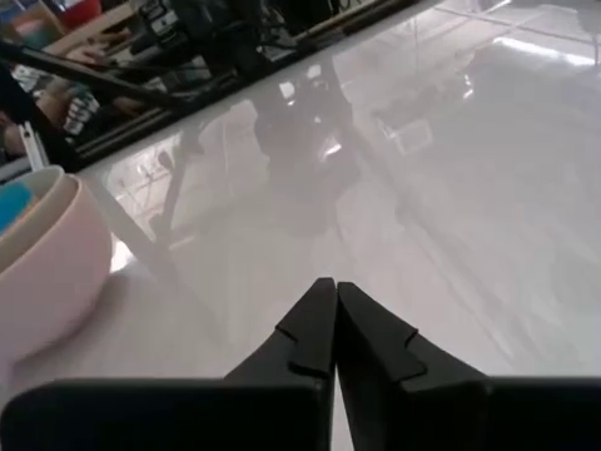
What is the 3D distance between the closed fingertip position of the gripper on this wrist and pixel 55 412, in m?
0.08

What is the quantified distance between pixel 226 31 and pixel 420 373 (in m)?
0.66

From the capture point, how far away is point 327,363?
0.206ft

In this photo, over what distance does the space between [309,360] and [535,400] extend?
0.04 meters

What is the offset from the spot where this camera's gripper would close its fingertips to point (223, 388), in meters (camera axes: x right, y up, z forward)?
(-0.016, 0.005, -0.075)

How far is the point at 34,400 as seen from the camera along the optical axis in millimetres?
33

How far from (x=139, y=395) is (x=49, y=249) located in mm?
281

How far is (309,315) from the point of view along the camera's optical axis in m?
0.08

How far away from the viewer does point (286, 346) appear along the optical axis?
6.7cm

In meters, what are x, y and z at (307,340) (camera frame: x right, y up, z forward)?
(0.001, -0.020, 0.070)

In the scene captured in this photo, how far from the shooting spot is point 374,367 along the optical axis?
0.07 metres

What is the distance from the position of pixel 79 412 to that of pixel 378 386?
0.152 ft

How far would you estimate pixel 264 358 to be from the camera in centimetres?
6.3

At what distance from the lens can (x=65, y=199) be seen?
0.29m

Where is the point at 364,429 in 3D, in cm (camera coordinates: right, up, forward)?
(1.2, -3.8, 7.5)

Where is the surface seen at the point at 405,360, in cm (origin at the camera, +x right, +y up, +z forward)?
(1.6, -2.1, 6.3)

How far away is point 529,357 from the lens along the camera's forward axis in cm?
17.0

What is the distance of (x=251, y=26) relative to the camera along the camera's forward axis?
0.62 m
